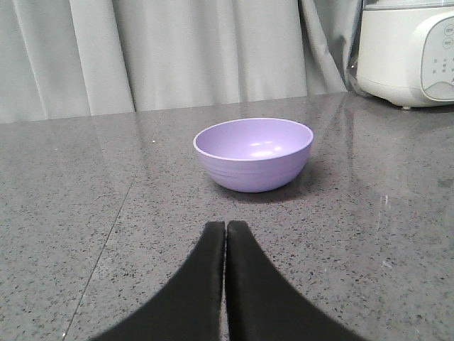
**Question:** Could you work out how far sideways the hand needs to shift to line up with the bowl? (Unit: centimeters)
**Answer:** right 4.0 cm

**Question:** How much distance separates the camera from the bowl? (Unit: centimeters)
**Answer:** roughly 44.9 cm

